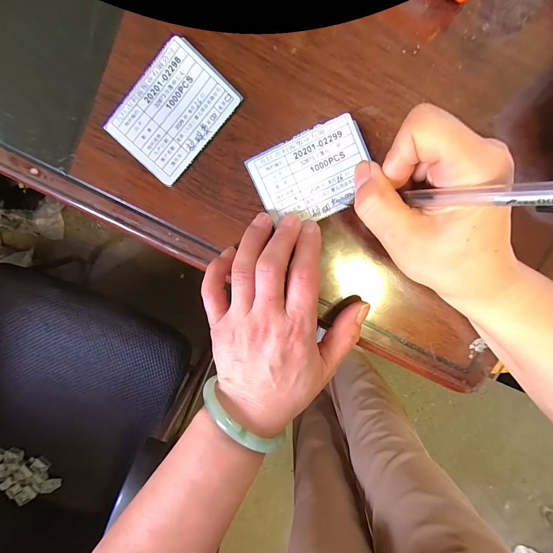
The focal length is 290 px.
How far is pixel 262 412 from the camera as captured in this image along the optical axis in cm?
20.1

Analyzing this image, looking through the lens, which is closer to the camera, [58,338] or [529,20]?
[529,20]

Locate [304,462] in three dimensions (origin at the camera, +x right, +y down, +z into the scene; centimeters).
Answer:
(6.3, 41.8, 64.6)

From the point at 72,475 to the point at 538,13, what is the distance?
97.5 centimetres

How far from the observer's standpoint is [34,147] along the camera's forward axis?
214mm

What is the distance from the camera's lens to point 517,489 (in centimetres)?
103.7

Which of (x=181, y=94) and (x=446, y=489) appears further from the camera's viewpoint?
(x=446, y=489)

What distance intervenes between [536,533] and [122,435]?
1.483 metres

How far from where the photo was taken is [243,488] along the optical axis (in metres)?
0.204

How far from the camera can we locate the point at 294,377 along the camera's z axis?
0.199 metres

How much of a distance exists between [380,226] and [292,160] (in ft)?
0.282

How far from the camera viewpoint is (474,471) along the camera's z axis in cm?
105.1

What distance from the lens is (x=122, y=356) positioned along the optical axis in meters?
0.580

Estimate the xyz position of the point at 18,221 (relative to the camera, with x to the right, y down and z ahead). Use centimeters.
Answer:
(-86.8, -18.4, 96.5)

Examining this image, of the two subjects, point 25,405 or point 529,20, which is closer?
point 529,20

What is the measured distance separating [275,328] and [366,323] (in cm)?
8.3

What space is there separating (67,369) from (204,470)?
1.849ft

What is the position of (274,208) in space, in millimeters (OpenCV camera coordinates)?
(-1, -51, 217)

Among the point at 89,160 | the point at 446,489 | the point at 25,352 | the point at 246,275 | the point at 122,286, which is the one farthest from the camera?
the point at 122,286

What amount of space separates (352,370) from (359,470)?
232 millimetres

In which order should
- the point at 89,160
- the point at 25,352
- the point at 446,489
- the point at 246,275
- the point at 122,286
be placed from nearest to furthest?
the point at 246,275
the point at 89,160
the point at 446,489
the point at 25,352
the point at 122,286

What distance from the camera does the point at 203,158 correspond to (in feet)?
0.704

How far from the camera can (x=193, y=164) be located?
21.5 centimetres
